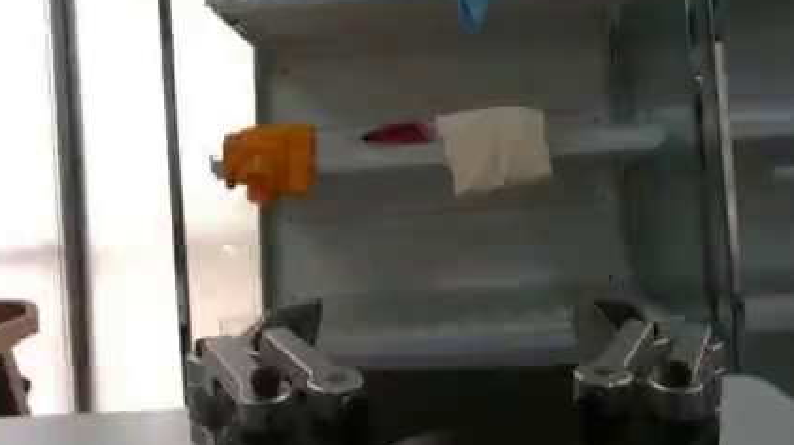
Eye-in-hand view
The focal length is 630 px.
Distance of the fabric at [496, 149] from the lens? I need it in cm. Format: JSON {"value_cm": 119.1}
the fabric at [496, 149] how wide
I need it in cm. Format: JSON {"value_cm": 19.0}
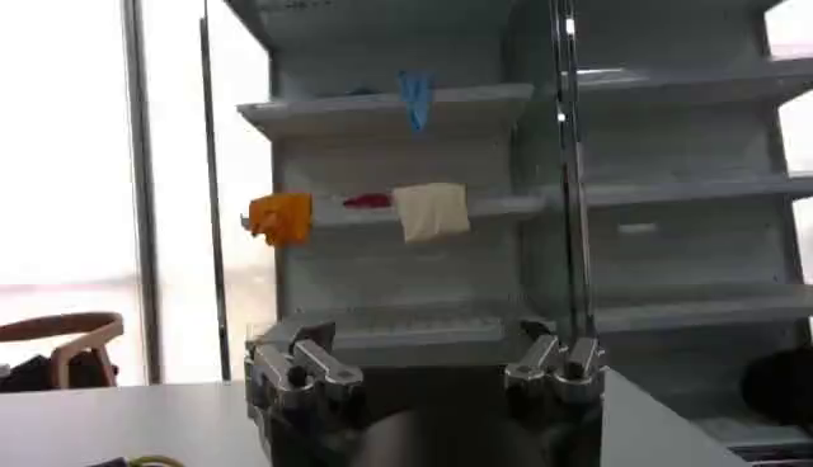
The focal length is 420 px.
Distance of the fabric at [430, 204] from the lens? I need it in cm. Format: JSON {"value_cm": 120.7}
